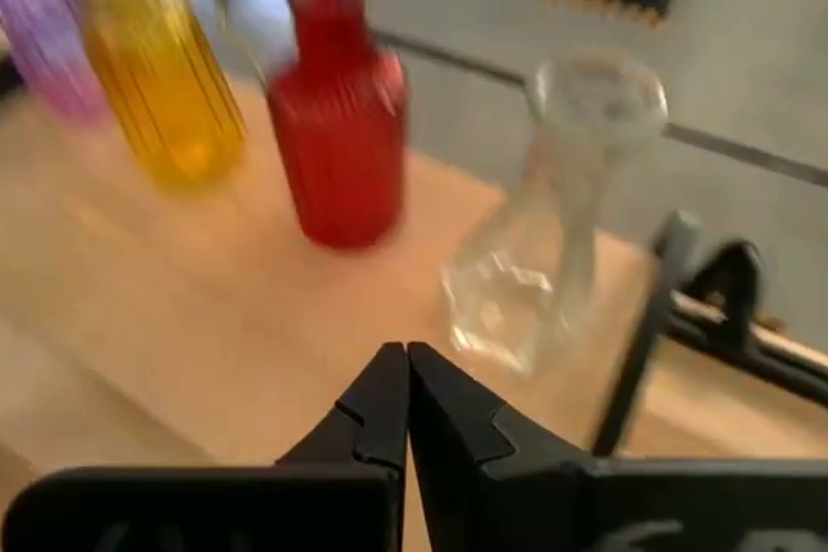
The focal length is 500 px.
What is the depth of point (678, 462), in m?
0.036
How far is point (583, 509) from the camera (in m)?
0.038
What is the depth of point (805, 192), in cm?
151.8
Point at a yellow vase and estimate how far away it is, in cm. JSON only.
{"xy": [147, 48], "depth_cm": 22.8}
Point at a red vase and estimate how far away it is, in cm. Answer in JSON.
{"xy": [339, 94], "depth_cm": 18.6}
